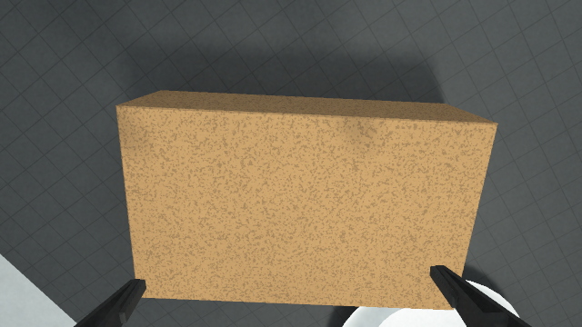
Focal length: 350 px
Question: If you measured straight from the box near (299, 196) to point (442, 81) with a ruler, what would you get in centimeters?
Answer: ~12.7 centimetres

Question: Say how far point (25, 298) is from point (392, 212). Measure in centimeters.
Answer: ~171.5 centimetres

Question: Depth reading at the box near (299, 196) in centimeters?
Answer: ~18.7 centimetres

Question: What's the spatial distance between point (316, 322) and point (236, 37) in centimeters?
Answer: ~23.1 centimetres

Question: what depth is point (412, 257) at
Measure in centimeters.
Answer: ~19.8 centimetres

